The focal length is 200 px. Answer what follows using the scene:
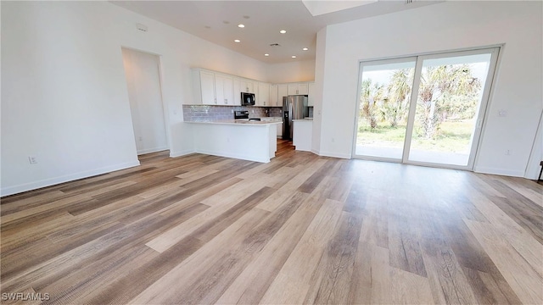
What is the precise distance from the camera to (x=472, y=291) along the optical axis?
4.20 ft

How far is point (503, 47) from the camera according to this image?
10.7 feet

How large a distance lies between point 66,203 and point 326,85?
5.08 metres

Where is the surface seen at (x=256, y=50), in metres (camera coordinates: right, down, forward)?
(-0.47, -3.22, 6.16)

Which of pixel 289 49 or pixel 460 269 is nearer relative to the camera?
pixel 460 269

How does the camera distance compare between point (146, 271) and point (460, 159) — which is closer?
point (146, 271)

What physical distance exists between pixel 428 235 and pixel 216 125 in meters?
4.47

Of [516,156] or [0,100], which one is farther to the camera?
[516,156]

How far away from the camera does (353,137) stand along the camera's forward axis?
4.70 metres

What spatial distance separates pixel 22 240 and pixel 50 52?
9.15ft

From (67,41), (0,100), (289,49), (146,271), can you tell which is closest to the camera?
(146,271)

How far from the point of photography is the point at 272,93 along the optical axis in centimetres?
791

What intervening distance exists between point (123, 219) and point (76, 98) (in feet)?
8.49

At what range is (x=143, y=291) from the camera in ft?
4.19

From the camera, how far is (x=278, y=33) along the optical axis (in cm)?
476

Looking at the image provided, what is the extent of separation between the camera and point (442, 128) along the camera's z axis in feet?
13.2

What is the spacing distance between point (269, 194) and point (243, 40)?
176 inches

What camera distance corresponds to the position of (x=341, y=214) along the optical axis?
7.30ft

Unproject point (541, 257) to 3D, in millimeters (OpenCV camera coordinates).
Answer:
(2208, 856, 1596)

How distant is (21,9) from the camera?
2664mm

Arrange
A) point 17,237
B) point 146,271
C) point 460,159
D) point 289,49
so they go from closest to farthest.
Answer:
point 146,271 < point 17,237 < point 460,159 < point 289,49

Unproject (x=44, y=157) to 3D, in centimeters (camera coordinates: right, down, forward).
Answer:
(-350, 7, 301)

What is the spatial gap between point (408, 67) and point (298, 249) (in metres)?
4.40
